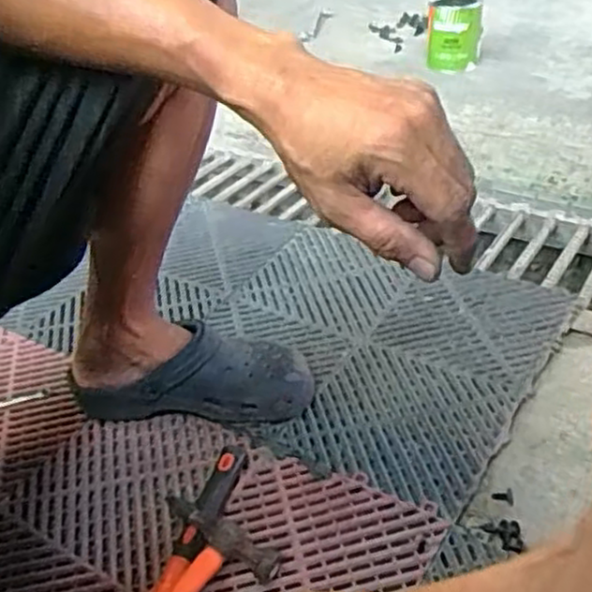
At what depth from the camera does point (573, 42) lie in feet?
5.393

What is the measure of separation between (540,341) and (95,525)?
536 millimetres

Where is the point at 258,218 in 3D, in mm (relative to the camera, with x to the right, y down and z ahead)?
(-60, -121, 1136)

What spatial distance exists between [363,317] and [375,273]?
0.096 metres

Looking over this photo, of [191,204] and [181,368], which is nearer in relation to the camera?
[181,368]

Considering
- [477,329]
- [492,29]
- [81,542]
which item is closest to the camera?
[81,542]

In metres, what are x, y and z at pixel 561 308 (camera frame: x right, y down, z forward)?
(0.326, 0.016, 0.894)

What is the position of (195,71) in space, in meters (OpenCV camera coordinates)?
(-0.058, -0.128, 0.414)

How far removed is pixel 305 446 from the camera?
0.748 metres

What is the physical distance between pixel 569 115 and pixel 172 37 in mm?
1104

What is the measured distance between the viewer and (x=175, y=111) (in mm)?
554

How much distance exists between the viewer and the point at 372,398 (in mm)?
807

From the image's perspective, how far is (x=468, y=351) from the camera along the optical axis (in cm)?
85.1

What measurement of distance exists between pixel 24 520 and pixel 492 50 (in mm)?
1430

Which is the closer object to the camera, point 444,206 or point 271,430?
point 444,206

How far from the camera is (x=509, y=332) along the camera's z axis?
0.871 m

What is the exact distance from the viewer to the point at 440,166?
36.9cm

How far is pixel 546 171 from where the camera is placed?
121.9 centimetres

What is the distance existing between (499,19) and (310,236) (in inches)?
42.63

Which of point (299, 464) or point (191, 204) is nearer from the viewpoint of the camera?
point (299, 464)

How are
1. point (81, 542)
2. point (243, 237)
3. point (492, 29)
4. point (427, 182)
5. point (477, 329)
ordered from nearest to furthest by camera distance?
point (427, 182) → point (81, 542) → point (477, 329) → point (243, 237) → point (492, 29)

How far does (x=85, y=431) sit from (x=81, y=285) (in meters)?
0.304

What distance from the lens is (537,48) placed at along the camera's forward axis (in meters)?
1.629
